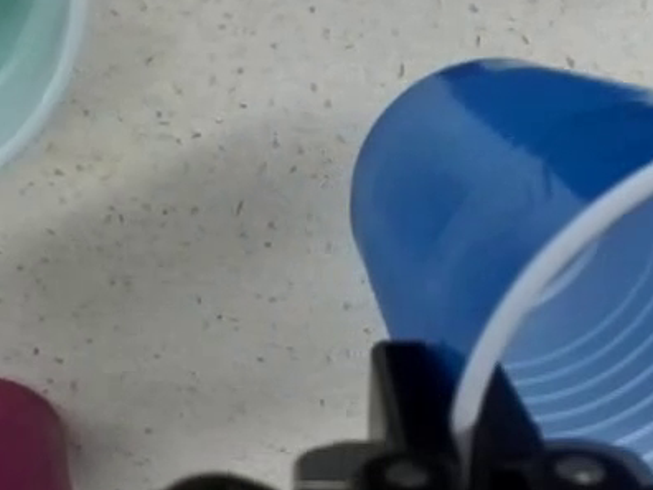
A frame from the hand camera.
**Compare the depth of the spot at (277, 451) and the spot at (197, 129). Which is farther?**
It's the spot at (277, 451).

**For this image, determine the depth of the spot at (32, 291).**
Approximately 0.384 metres.

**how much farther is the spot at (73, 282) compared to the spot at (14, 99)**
0.148 metres, approximately.

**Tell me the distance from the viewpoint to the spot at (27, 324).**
It's 0.390 metres away.

